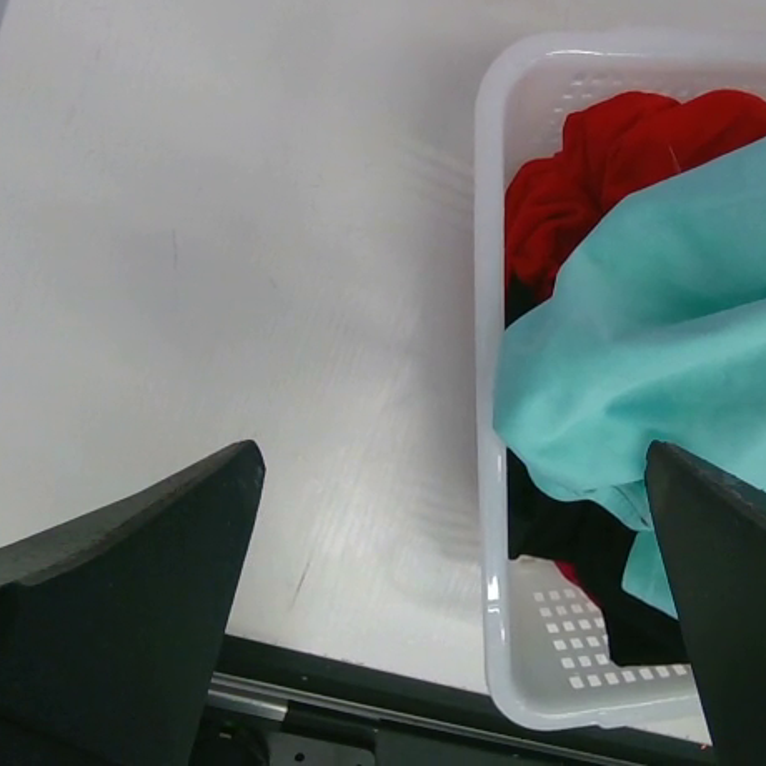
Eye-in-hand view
Tell me whether the white basket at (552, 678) sits left of the fingers. (Y/N) N.
How far sideways must you move the gripper to be aligned with the red garment at (633, 140)? Report lengths in centimeters. No need to be exact. It's 8 centimeters right.
Please estimate how far the red garment at (633, 140) lies ahead of the gripper tips along its pointing axis. Report lengths in centimeters. No need to be exact. 20 centimeters ahead.
